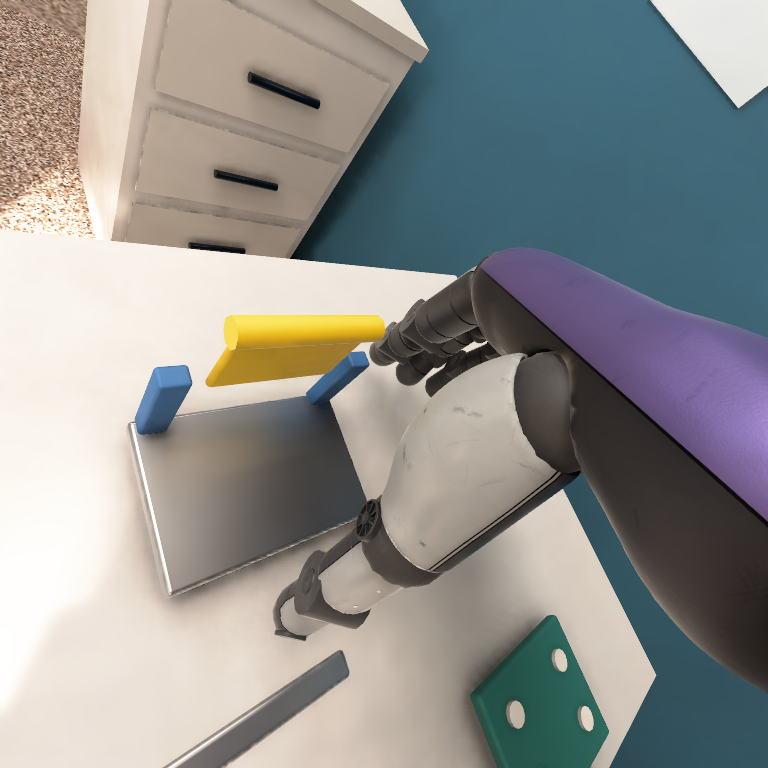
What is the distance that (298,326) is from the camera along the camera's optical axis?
0.648ft

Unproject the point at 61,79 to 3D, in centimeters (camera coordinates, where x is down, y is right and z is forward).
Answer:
(-102.3, -108.4, 139.3)

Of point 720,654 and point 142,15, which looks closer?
point 720,654

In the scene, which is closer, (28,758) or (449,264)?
(28,758)

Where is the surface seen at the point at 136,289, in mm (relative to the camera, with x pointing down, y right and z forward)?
(-68, -179, 300)

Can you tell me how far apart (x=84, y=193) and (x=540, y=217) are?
1316 millimetres

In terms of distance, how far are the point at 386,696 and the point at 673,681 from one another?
2.731 feet

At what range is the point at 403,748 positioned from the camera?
0.27 meters

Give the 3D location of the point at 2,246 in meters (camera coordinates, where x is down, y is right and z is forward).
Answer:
(-0.087, -0.241, 0.262)

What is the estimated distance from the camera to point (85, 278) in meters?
0.28

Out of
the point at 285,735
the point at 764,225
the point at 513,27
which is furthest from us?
the point at 513,27

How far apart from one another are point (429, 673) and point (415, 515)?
0.23 meters

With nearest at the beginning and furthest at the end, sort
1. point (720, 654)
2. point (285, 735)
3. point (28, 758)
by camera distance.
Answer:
point (720, 654) < point (28, 758) < point (285, 735)

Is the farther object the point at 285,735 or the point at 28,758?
the point at 285,735

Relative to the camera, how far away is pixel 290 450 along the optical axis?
0.29 m

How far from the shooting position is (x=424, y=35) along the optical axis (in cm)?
104.1

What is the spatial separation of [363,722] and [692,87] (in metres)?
0.95

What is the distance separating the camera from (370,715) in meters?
0.26

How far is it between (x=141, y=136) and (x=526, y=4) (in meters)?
0.84

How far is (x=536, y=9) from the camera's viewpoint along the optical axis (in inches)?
32.86

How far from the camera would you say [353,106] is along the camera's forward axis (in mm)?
974

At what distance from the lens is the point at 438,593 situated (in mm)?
333

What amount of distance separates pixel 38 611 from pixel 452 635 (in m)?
0.27
